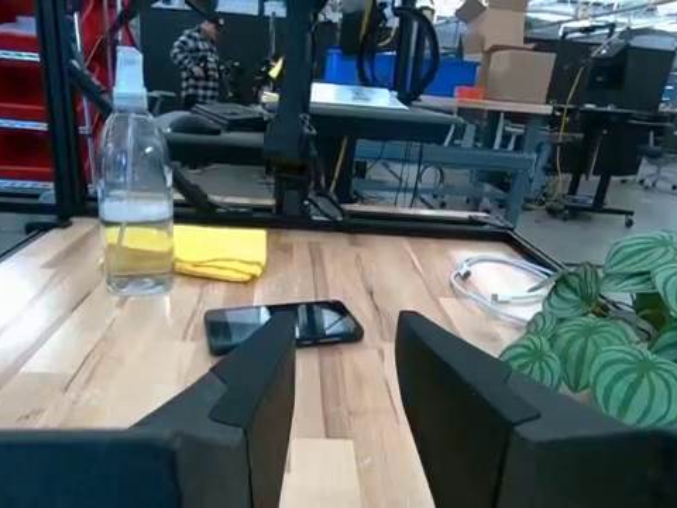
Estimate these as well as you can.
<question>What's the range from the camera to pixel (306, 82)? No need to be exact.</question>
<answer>Measured from the camera, pixel (306, 82) is 66 centimeters away.</answer>
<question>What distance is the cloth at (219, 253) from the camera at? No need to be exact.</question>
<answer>The cloth at (219, 253) has a depth from the camera of 60 centimeters.</answer>
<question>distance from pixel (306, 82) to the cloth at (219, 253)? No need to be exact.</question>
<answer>From pixel (306, 82) to the cloth at (219, 253) it is 28 centimeters.</answer>
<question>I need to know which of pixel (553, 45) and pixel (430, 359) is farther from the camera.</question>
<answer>Between pixel (553, 45) and pixel (430, 359), the greater distance from the camera belongs to pixel (553, 45).</answer>
